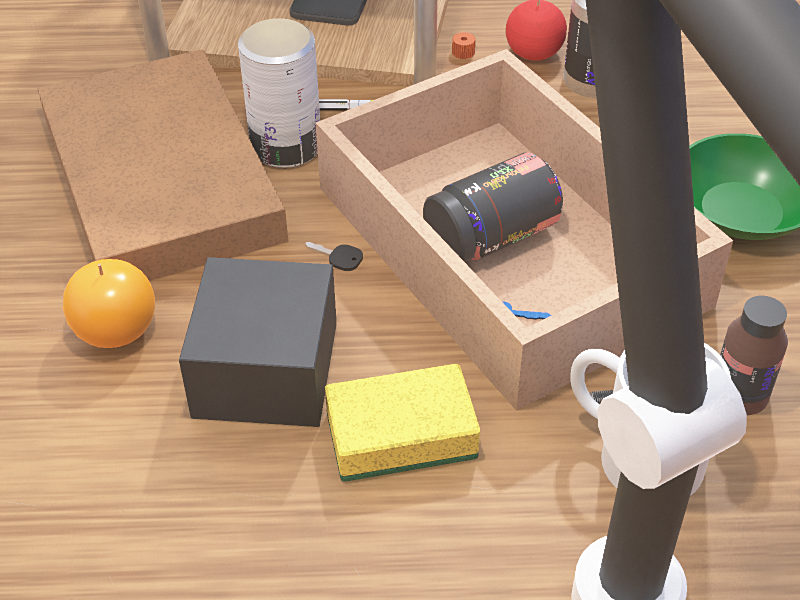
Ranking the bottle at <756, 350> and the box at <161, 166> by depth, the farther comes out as the box.
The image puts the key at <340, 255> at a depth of 1.040 m.
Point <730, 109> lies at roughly 1.180 m from the camera.
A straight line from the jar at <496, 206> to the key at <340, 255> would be 0.141 m long.
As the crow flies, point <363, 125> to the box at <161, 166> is 0.179 m.
